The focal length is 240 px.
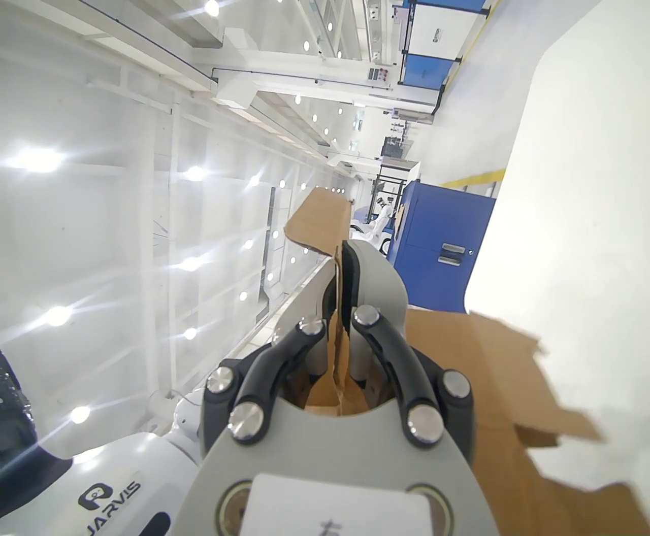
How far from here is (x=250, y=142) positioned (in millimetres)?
5335

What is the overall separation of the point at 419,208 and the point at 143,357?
179.45 inches

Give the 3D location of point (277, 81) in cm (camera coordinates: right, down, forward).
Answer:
(-107.6, -336.5, 447.9)

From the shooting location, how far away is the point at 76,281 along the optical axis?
277.6cm

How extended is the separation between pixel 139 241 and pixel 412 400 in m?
4.463

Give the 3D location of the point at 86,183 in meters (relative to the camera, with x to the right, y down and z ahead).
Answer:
(-3.087, -0.941, 2.760)

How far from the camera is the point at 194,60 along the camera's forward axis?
3928 millimetres

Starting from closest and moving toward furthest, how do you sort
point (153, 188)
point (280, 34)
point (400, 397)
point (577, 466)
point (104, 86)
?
point (400, 397), point (577, 466), point (104, 86), point (153, 188), point (280, 34)

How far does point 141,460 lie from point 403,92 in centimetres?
638.8

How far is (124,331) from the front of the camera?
3.326 meters

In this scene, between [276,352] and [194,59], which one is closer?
[276,352]

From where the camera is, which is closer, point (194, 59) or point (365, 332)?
point (365, 332)

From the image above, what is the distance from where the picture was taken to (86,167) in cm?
272.9

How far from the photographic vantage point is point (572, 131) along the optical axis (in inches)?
14.77

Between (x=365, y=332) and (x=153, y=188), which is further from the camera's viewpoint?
(x=153, y=188)

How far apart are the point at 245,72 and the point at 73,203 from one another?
347.3 centimetres

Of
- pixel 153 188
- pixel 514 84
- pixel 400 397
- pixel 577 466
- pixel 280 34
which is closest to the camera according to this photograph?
pixel 400 397

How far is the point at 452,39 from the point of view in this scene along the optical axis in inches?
159.29

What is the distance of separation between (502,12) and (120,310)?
6575mm

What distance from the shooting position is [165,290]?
3851 millimetres

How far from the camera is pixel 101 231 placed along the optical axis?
9.759ft

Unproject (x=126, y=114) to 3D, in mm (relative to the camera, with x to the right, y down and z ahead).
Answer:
(-2851, -1976, 3056)

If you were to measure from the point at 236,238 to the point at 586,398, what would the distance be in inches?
218.75
